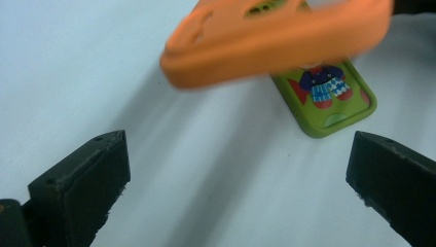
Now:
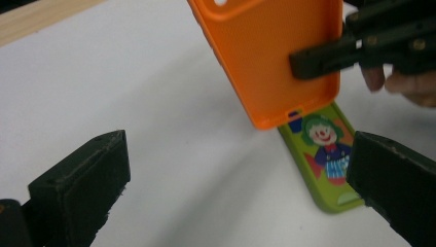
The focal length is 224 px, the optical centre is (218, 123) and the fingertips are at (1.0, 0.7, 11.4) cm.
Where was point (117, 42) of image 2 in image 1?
out of view
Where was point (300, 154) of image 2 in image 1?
[284, 81]
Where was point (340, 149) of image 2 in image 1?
[327, 72]
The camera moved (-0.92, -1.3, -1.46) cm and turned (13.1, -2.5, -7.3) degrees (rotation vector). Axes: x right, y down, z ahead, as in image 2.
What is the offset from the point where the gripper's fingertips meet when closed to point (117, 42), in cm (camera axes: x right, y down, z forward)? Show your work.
Same point in image 1: out of view, so can't triangulate
Estimated depth ~ 28.3 cm
Right of the camera = (x - centre x) * depth / focal length = (117 - 218) * 28.3 / 224 = -12.8 cm
Down from the camera = (y - centre y) * depth / focal length = (42 - 123) * 28.3 / 224 = -10.2 cm
From the fingertips = (right, down, depth) - fingertips = (-12.8, -10.2, 28.3) - (1.0, 0.7, 11.4) = (-13.8, -10.9, 16.9) cm
If I closed now, would that point be between the fingertips? no
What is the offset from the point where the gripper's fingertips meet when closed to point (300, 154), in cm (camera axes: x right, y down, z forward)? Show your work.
Same point in image 1: (284, 81)
Lens distortion: small
Without the rotation = (284, 81) rotated by (-13.1, 2.5, 7.3) degrees = (295, 142)
Disparity in y = 142 - 154 = -12 px
Pixels from centre = 142 - 123 = 19 px
Depth = (focal length * move down - pixels from centre * move ahead) / disparity = (224 * (-1.3) - 19 * (-1.46)) / (-12) = (-291.2 - (-27.74)) / (-12) = -263.46 / (-12) = 22.0 cm
Right of the camera = (x - centre x) * depth / focal length = (300 - 218) * 22.0 / 224 = 8.1 cm
Down from the camera = (y - centre y) * depth / focal length = (154 - 123) * 22.0 / 224 = 3.0 cm
From the fingertips = (right, down, depth) - fingertips = (8.1, 3.0, 22.0) - (1.0, 0.7, 11.4) = (7.1, 2.3, 10.6) cm
If I closed now, would that point be between the fingertips? no
